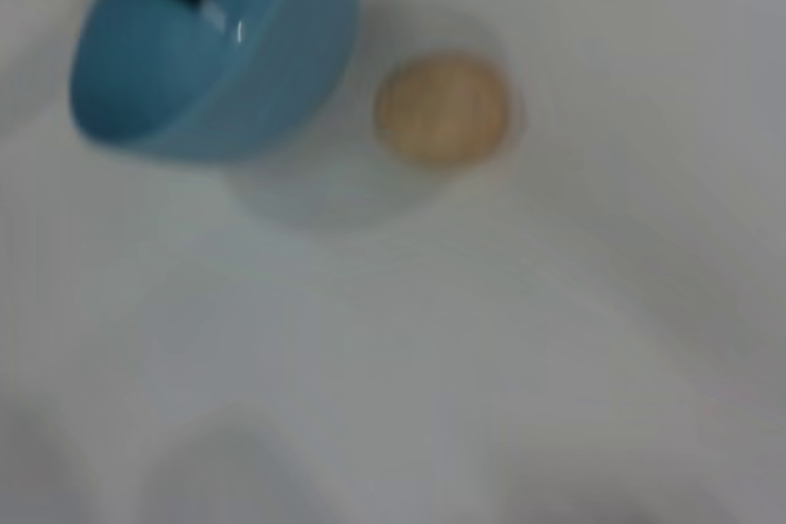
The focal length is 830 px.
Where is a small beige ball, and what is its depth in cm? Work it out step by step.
Location: (444, 104)
Opposite edges: (375, 110), (509, 110)
Apparent size = 509 - 375 = 134 px
Actual size ≈ 6.3 cm
Depth = focal length × actual size / apparent size = 830 × 6.3 / 134 = 39.0 cm
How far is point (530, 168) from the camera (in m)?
0.384
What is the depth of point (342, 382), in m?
0.356
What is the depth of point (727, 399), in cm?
30.7
